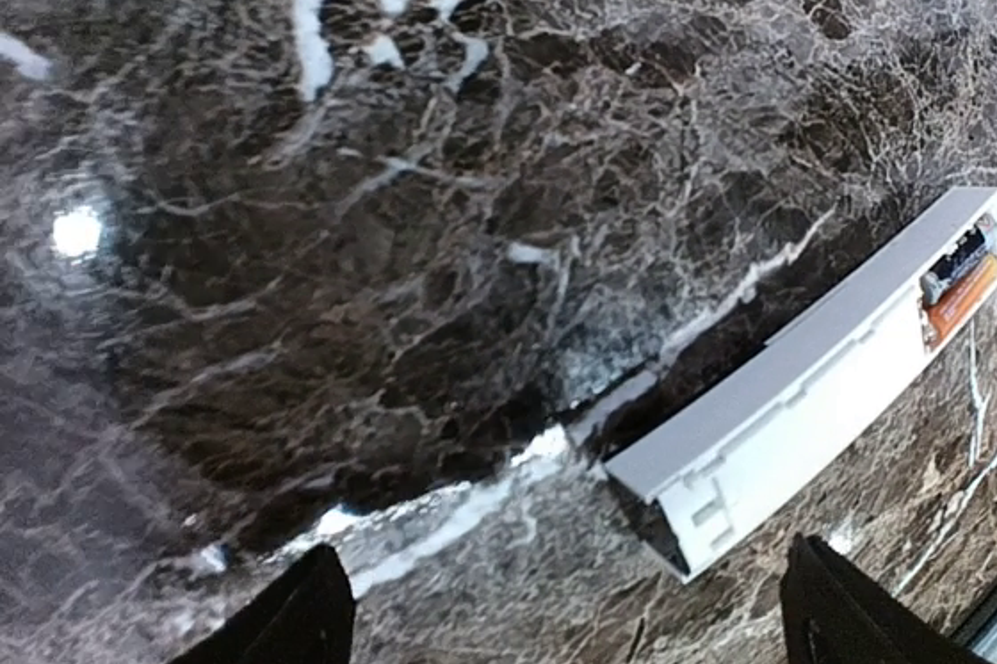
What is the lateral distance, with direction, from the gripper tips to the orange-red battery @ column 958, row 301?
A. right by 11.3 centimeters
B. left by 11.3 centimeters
A
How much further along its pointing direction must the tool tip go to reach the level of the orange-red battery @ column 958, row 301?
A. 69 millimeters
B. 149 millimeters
A
